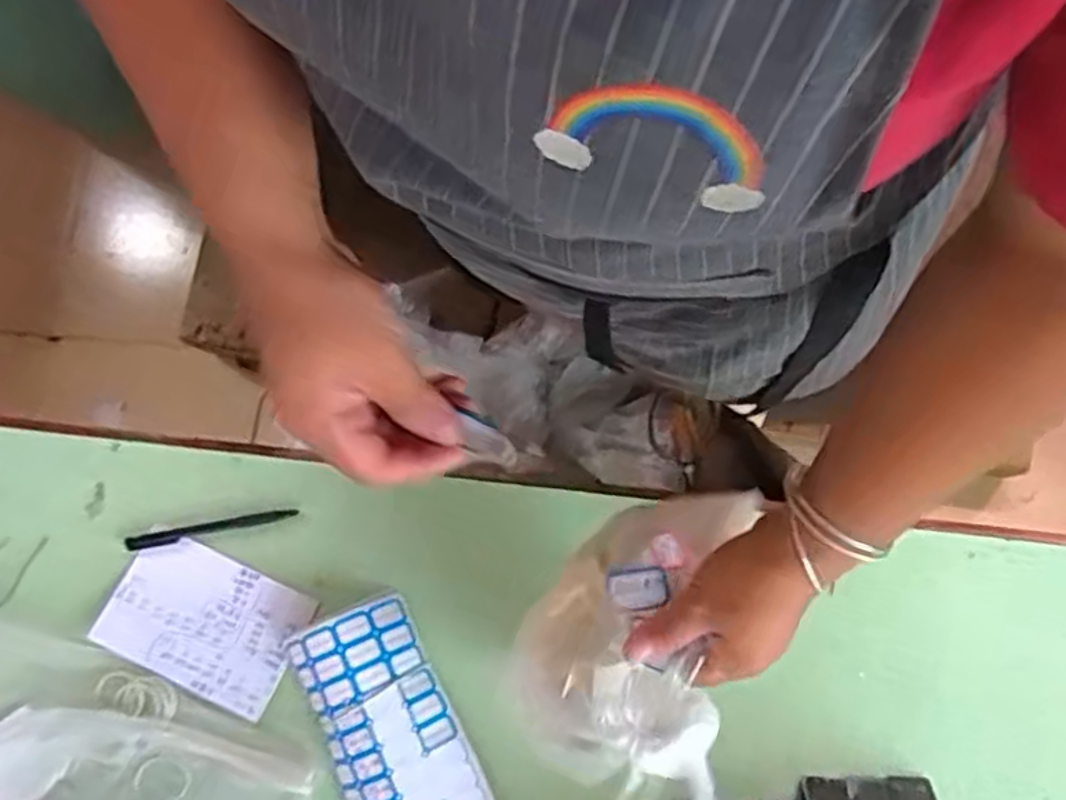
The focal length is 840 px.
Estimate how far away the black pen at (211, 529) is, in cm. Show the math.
Edges: (123, 546), (298, 510)
Physical span across the line of sight ≈ 15.0 cm
Span in the image = sqrt((298 - 123)^2 + (546 - 510)^2) = 179 px
Depth = focal length * physical span / span in the image = 840 * 15.0 / 179 = 70.4 cm
